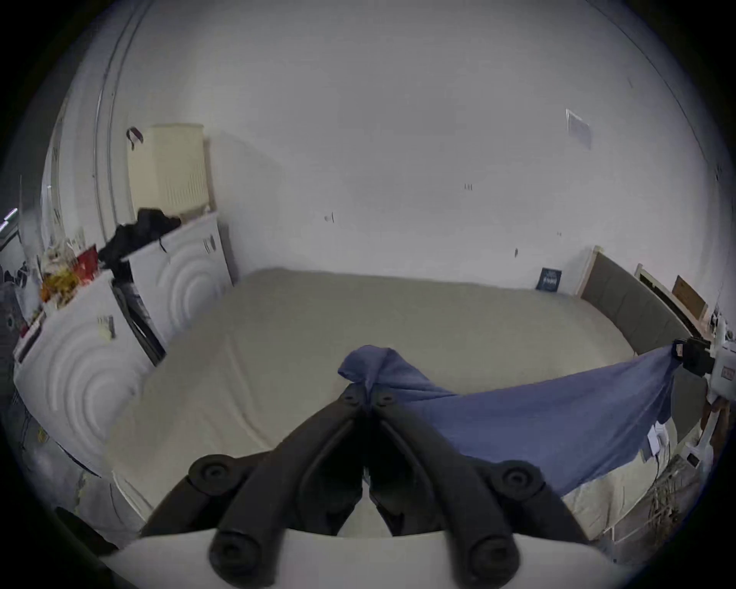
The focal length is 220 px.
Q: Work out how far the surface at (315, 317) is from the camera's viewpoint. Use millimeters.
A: 771 millimeters
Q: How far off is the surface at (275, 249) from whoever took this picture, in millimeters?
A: 1141 millimeters
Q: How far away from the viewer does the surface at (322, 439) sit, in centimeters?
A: 6.5 centimeters
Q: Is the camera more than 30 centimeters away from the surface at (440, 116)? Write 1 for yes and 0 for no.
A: 1
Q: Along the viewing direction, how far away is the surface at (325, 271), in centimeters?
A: 114.9 centimeters
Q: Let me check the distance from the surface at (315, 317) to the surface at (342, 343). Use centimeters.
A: 16.7 centimeters
